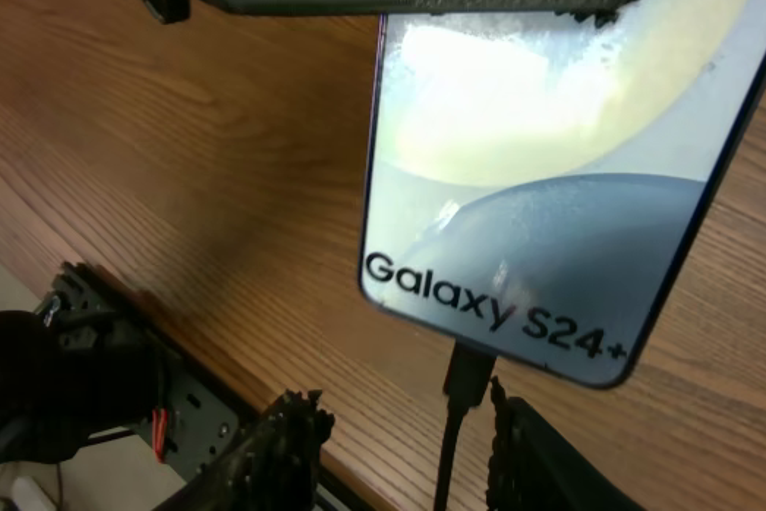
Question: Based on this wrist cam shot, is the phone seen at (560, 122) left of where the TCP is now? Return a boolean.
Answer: false

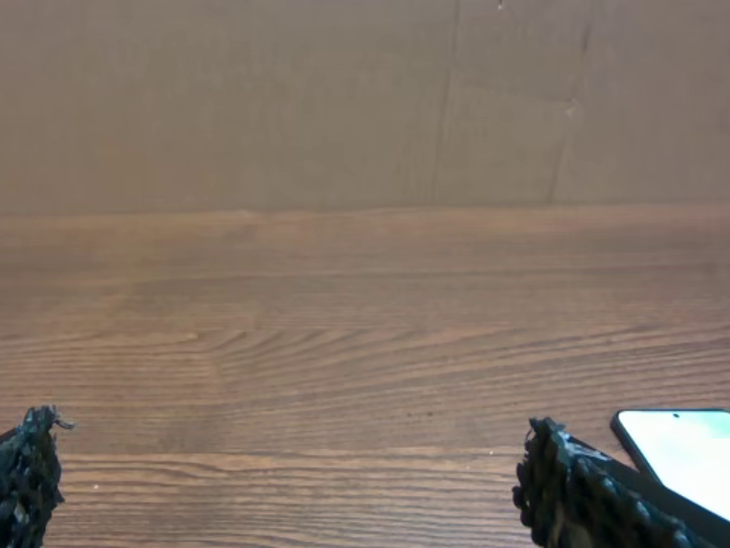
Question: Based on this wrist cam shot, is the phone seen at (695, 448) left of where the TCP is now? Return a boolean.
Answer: false

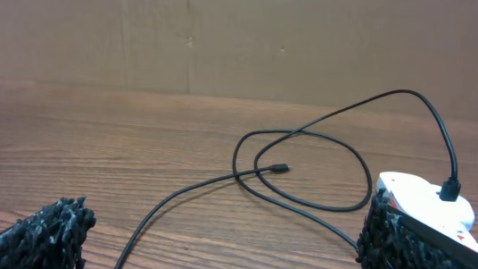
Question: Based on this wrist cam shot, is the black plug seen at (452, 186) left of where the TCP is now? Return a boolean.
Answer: false

